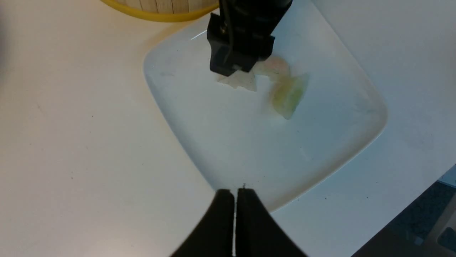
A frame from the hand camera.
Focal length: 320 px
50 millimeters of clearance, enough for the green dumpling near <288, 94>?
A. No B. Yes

B

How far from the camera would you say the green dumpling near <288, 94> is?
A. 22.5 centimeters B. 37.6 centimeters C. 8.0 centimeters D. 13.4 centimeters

B

